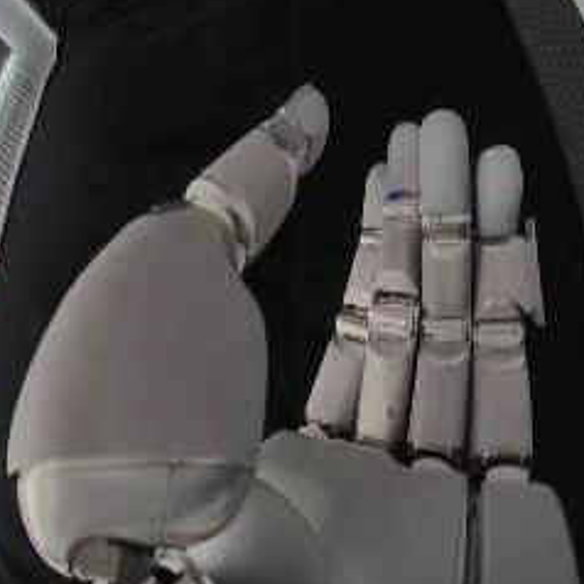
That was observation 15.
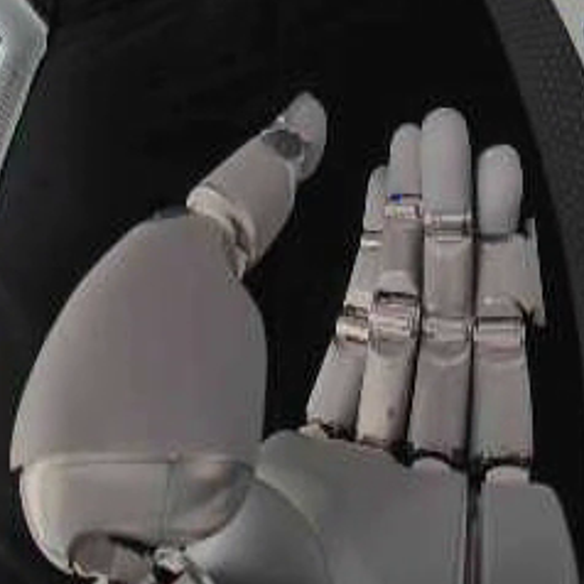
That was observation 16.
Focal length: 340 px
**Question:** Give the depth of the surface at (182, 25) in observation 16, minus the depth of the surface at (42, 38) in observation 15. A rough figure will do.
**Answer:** -11 in

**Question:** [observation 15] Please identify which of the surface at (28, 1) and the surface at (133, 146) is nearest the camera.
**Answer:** the surface at (133, 146)

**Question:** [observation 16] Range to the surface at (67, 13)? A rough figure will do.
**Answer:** about 46 in

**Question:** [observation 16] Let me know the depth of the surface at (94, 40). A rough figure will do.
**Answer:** about 42 in

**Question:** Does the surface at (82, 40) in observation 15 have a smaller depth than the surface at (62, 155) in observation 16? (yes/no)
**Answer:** no

